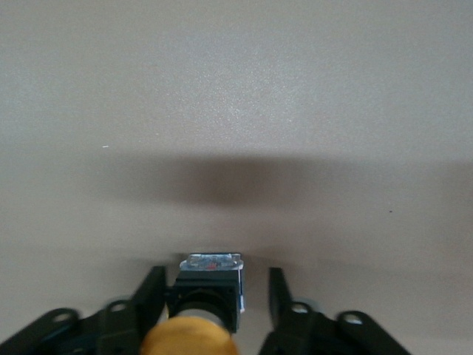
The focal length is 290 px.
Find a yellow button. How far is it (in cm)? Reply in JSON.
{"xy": [181, 336], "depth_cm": 10.3}
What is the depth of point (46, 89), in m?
0.174
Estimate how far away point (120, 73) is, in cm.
17.0
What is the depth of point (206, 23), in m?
0.164
